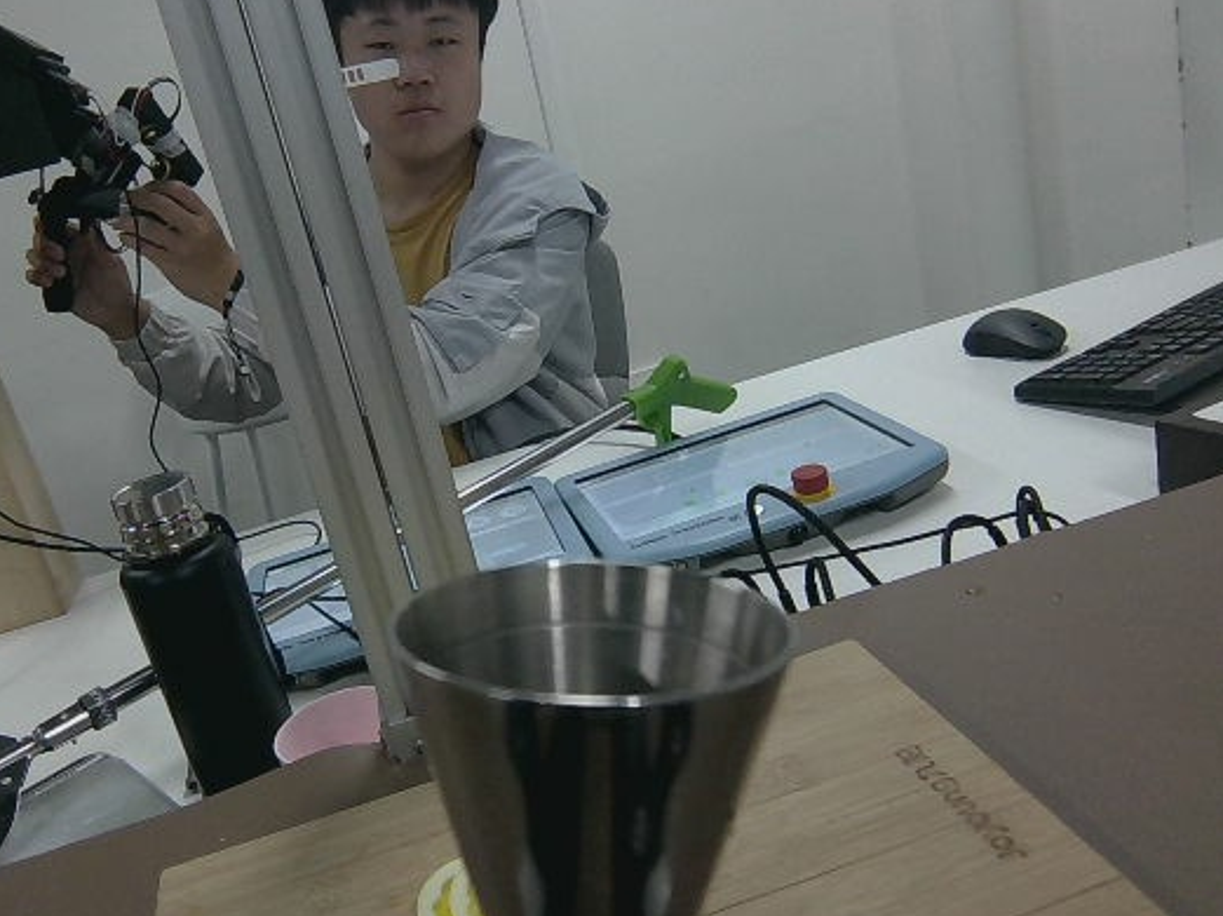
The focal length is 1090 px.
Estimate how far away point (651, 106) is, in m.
2.43
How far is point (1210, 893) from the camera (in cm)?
35.3
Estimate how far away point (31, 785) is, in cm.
73.6
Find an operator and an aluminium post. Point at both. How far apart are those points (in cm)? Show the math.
Operator: pixel (433, 231), depth ≈ 130.7 cm
Aluminium post: pixel (315, 275), depth ≈ 45.8 cm
Offset in the image plane ≈ 18.5 cm
Depth offset = 130.7 − 45.8 = 84.9 cm
Distance = √(offset in the image plane² + depth offset²) = √(18.5² + 84.9²) = 86.9 cm
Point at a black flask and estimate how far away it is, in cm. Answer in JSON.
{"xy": [196, 628], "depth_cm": 65.1}
